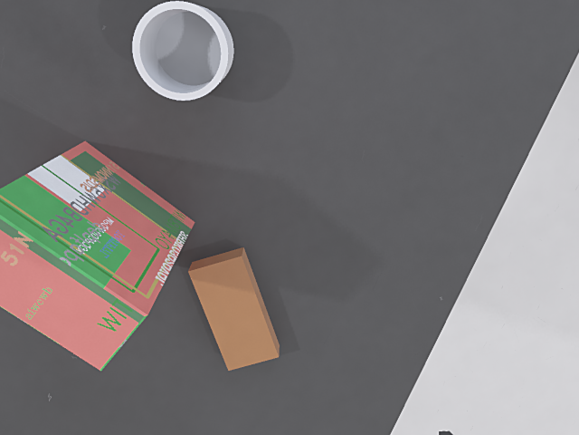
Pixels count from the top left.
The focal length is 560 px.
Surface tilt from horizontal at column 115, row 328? 0 degrees
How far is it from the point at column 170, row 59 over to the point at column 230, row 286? 124mm
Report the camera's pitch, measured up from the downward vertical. 19 degrees
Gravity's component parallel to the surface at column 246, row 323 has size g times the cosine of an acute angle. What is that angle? 90 degrees
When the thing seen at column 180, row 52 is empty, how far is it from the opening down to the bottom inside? 28mm
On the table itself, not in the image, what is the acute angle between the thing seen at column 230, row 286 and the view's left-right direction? 73 degrees
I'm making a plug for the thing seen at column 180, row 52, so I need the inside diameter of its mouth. 37mm
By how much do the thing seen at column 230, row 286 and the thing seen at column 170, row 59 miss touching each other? 89mm
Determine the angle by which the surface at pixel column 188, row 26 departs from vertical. 90 degrees
